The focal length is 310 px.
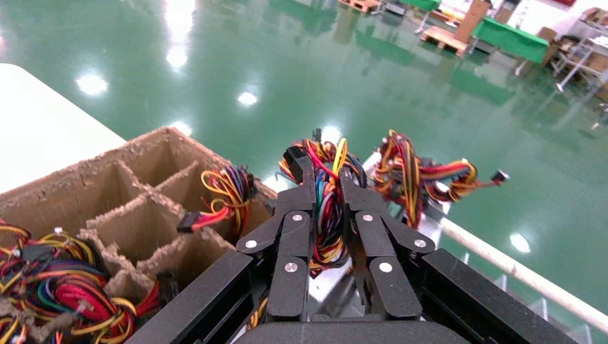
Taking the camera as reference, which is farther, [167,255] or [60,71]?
[60,71]

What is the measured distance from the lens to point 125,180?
455mm

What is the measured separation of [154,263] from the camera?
36.0cm

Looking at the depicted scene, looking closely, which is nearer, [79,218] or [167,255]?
[167,255]

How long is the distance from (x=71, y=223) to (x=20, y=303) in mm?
164

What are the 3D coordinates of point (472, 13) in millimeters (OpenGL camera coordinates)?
(2258, 2208, -4211)

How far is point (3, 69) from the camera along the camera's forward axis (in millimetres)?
903

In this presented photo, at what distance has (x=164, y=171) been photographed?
53.6cm

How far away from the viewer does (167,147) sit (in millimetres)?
516

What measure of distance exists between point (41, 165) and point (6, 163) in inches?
2.42

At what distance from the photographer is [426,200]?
478 mm

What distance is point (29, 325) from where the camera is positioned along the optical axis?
288mm

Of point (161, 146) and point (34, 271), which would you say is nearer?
point (34, 271)

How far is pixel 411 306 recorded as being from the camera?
7.4cm

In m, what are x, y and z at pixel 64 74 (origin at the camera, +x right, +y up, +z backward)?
(-1.632, 0.679, -2.085)

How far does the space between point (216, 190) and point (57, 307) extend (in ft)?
0.649

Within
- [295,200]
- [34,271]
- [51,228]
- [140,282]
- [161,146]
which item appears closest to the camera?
[295,200]

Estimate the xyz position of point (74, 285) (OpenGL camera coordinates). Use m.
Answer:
(-0.209, -0.099, -0.278)

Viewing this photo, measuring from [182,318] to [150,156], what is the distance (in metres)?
0.481

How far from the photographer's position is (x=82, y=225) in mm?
454

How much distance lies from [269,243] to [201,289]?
27 millimetres

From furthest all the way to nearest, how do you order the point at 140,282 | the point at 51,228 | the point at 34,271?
the point at 51,228 > the point at 140,282 > the point at 34,271

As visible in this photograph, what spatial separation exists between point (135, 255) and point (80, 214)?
0.312ft
